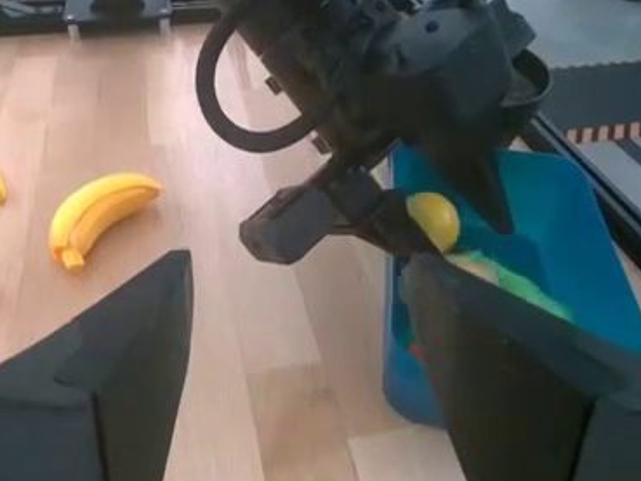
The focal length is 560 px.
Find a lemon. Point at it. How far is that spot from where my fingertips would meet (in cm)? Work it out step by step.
Where the fingertips would meet: at (300, 291), depth ≈ 10.9 cm
Lemon: at (431, 209), depth ≈ 38.1 cm
Ahead = object depth - fingertip depth = 38.1 - 10.9 = 27.2 cm
Right of the fingertips ≈ 11.5 cm
Down from the fingertips ≈ -0.9 cm
Straight-line distance = sqrt(ahead^2 + right^2 + down^2) = sqrt(27.2^2 + 11.5^2 + (-0.9)^2) = 29.5 cm
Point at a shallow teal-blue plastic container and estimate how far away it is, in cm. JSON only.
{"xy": [558, 250], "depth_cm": 38.5}
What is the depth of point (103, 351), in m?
0.065
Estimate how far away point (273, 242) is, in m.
0.252
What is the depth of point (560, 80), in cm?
225.2
